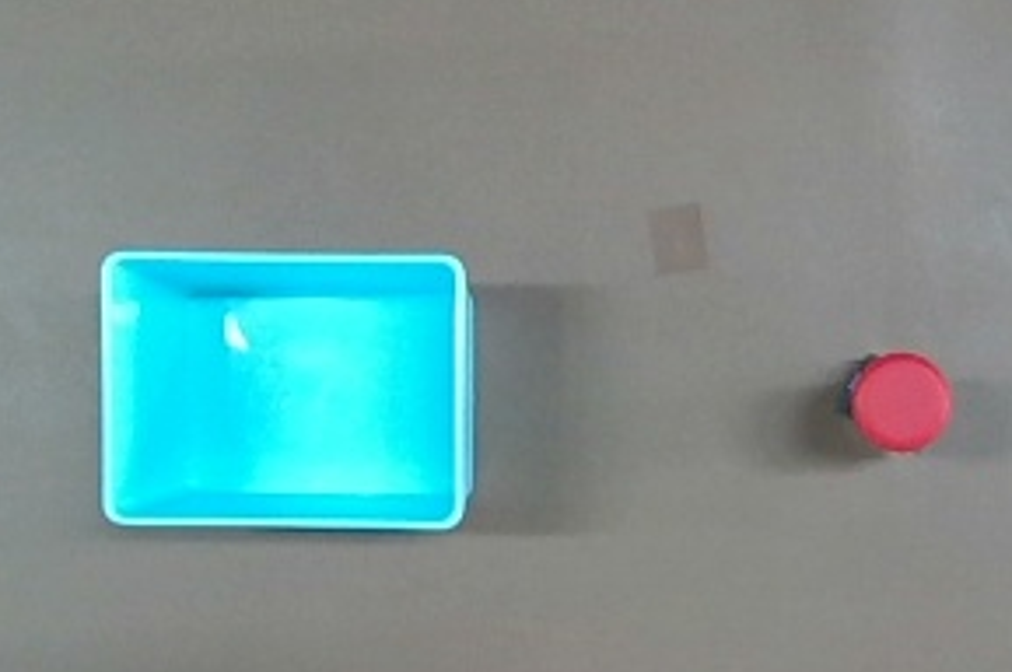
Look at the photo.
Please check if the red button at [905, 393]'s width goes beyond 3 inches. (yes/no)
No.
